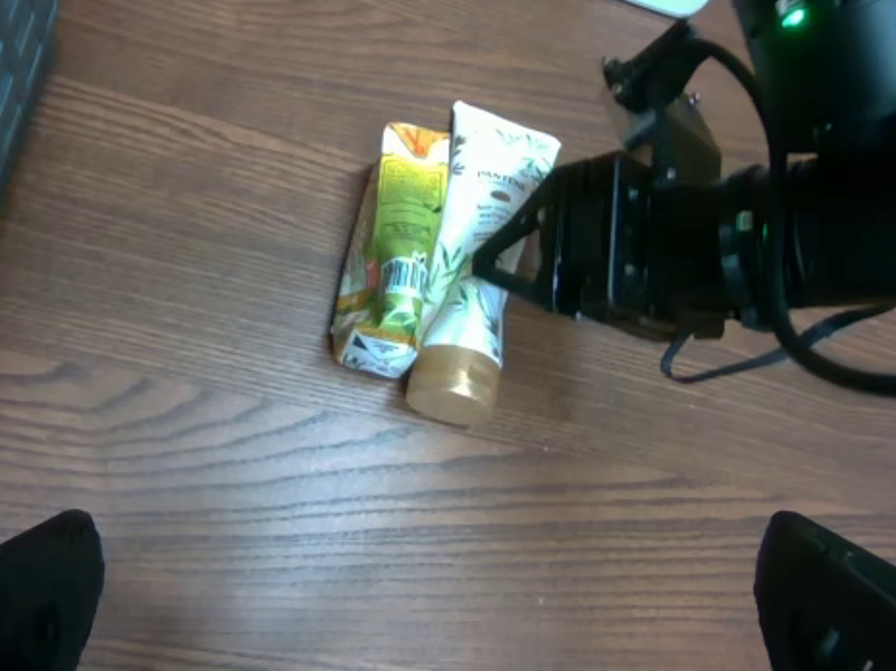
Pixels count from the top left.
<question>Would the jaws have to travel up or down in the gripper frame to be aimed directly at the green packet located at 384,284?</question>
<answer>down</answer>
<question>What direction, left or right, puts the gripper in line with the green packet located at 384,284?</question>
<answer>left</answer>
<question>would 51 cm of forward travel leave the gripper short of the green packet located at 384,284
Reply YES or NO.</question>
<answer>NO</answer>
